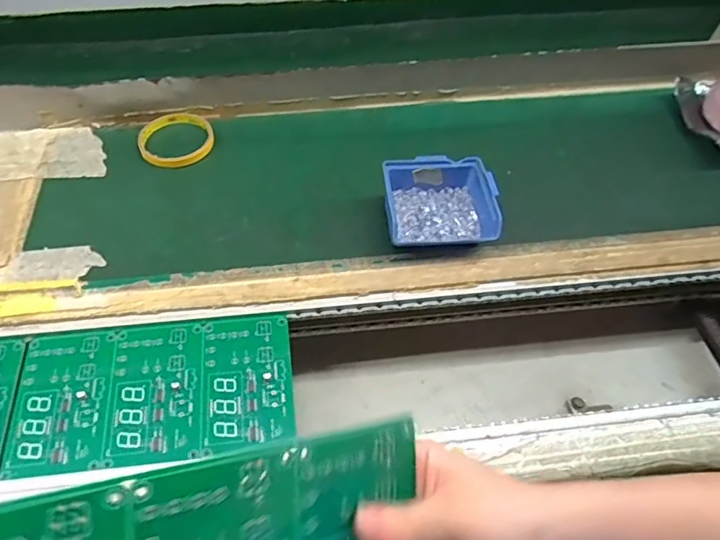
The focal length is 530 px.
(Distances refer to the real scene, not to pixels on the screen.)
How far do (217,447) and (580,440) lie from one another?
28.5 centimetres

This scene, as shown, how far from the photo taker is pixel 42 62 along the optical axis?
185.6cm

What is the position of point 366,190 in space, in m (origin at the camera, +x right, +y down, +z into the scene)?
(0.006, -0.086, 0.573)

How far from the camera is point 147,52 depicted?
180.7cm

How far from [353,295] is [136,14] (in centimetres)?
173.4

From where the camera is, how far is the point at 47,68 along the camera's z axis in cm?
187.2

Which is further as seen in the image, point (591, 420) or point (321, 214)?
point (321, 214)

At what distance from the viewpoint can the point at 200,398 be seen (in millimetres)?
435

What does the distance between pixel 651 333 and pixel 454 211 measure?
0.269 m

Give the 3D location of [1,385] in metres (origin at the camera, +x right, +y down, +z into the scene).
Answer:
(-0.303, 0.097, 0.428)

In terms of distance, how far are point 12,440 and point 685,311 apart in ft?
2.157

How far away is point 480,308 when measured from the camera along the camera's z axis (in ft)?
1.707

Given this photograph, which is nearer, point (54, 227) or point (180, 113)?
point (54, 227)

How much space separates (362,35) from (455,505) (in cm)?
166.8

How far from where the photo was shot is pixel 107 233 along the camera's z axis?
0.516 metres

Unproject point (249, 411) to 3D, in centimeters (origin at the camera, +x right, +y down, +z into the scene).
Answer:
(-9.2, 11.7, 43.2)

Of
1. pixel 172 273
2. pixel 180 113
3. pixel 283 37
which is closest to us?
pixel 172 273

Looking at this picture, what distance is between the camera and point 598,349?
599 mm

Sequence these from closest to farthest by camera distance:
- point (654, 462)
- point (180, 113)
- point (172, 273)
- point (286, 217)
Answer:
point (654, 462) → point (172, 273) → point (286, 217) → point (180, 113)

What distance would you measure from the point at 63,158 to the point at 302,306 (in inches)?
13.17

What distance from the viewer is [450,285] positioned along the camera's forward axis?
50.2 centimetres

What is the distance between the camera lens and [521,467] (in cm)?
40.8

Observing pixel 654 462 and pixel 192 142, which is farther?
pixel 192 142
